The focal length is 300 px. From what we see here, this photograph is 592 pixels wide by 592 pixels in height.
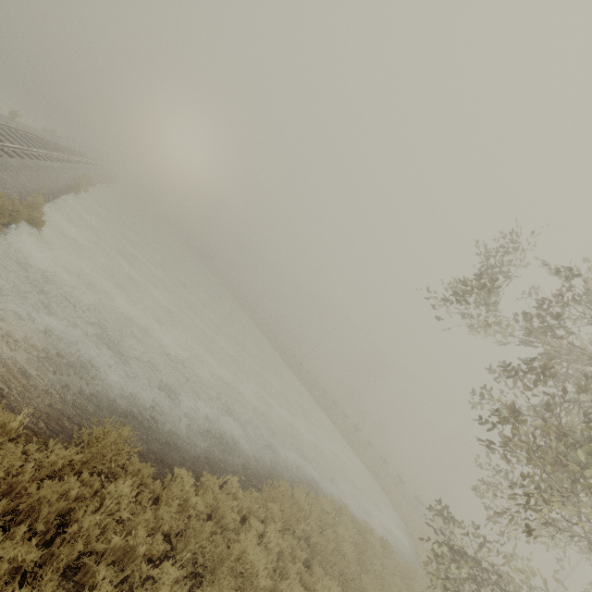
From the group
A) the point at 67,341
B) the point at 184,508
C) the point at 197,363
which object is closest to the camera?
the point at 184,508

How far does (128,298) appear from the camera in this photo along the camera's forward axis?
43.9ft

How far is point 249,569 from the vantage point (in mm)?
5277

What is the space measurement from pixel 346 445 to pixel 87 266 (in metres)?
23.3

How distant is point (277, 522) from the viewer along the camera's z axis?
7.45 metres

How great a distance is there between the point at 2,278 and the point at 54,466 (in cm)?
575

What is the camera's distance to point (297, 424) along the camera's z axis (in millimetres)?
18609

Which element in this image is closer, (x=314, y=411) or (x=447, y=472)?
(x=314, y=411)

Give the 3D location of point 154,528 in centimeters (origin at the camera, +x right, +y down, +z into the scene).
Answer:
(-227, 373, 474)

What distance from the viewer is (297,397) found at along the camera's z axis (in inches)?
1053

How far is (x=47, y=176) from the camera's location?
1527cm

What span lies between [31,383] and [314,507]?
844 centimetres

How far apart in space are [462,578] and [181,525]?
26.8ft

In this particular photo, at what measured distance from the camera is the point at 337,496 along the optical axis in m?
13.3

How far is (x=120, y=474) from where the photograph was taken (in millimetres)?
4887

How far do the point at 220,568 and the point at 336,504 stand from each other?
29.6ft

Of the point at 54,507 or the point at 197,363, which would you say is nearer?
the point at 54,507

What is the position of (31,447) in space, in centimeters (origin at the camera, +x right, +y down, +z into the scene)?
(-383, 219, 429)

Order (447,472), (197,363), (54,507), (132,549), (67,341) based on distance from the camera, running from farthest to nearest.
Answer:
(447,472) > (197,363) > (67,341) > (132,549) > (54,507)

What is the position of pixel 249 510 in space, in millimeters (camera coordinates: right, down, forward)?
(-1083, 4965, 6863)

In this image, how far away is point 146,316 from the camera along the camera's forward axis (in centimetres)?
1325

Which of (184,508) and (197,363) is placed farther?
(197,363)
